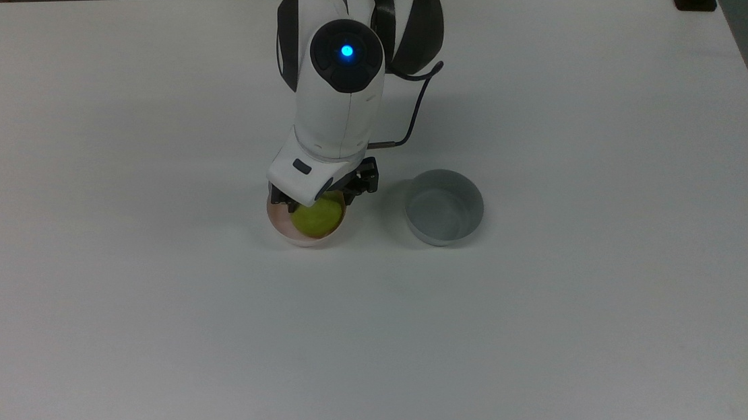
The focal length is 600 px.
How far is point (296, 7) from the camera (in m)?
0.613
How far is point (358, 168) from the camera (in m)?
0.790
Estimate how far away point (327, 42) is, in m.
0.553
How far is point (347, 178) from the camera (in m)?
0.738
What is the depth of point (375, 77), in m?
0.557
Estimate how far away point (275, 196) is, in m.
0.800
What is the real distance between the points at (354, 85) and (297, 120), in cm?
11.8
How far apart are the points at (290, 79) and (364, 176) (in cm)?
20.9
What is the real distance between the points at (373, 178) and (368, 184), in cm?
1.6
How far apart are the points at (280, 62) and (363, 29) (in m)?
0.114
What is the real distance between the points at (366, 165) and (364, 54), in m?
0.251
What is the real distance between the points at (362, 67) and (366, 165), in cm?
25.0
